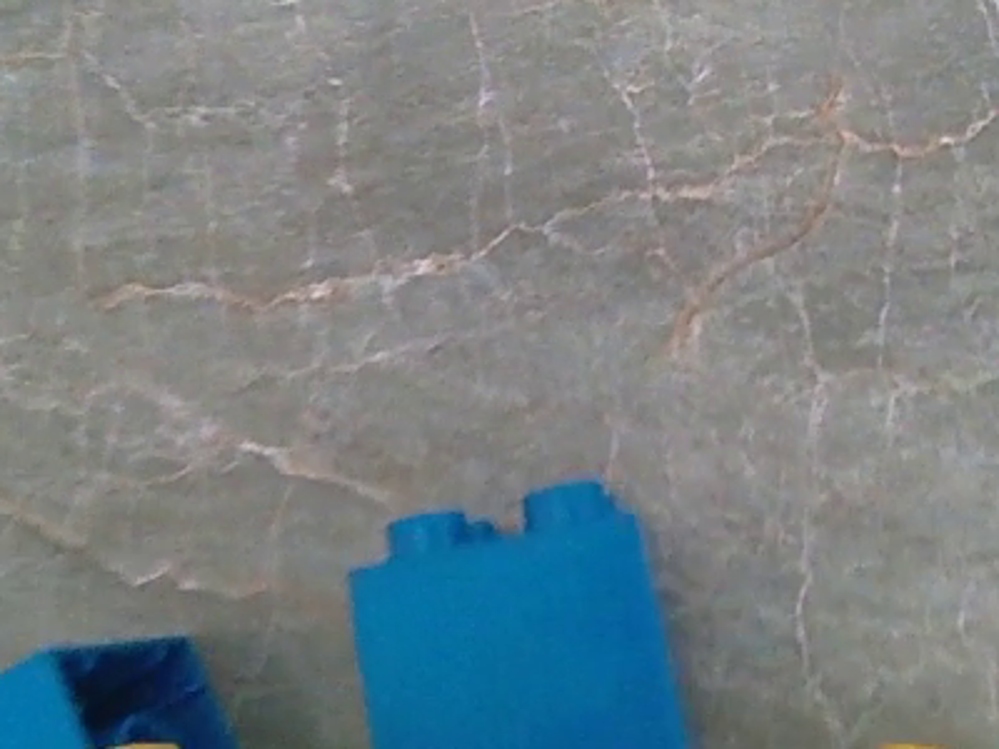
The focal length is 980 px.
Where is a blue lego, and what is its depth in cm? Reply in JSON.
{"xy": [528, 732], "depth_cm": 9.8}
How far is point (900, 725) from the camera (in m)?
0.121
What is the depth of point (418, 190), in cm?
14.4
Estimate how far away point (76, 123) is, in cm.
15.7
